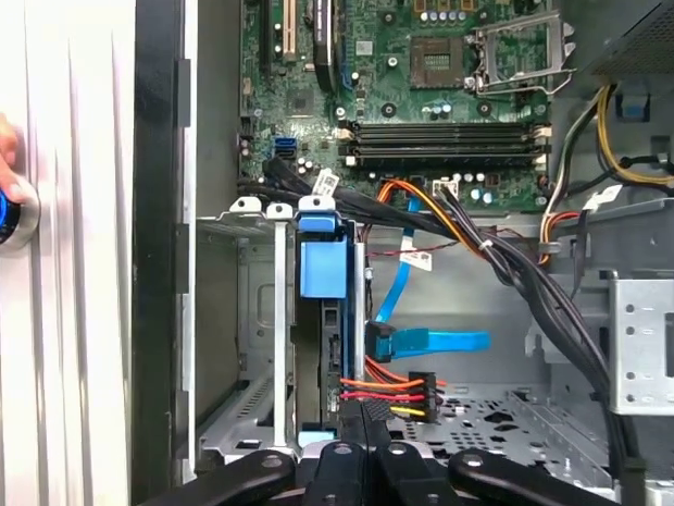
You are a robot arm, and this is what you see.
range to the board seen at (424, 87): 34 cm
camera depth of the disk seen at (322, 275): 20 cm
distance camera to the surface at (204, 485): 10 cm
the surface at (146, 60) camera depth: 19 cm
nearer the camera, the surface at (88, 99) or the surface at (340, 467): the surface at (340, 467)
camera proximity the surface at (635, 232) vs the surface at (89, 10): the surface at (635, 232)
